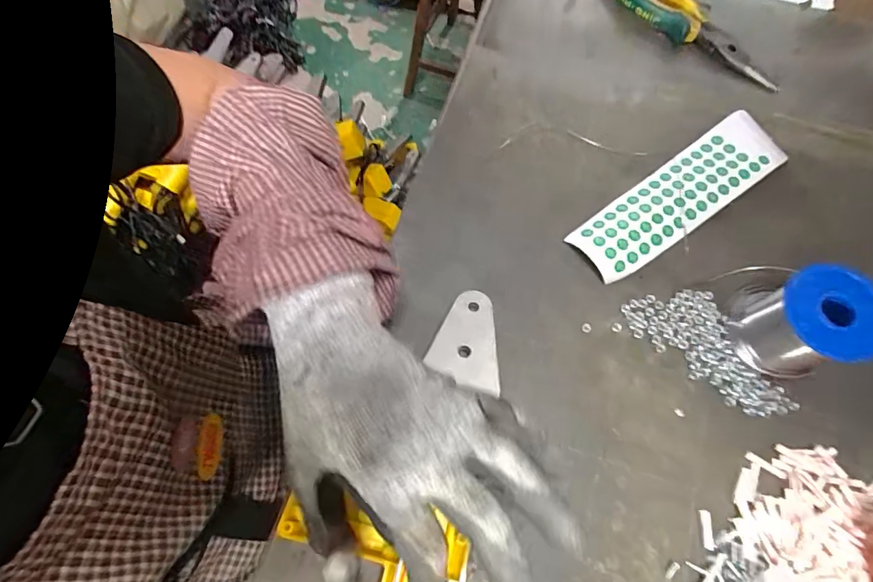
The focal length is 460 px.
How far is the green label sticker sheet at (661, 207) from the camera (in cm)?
39.2
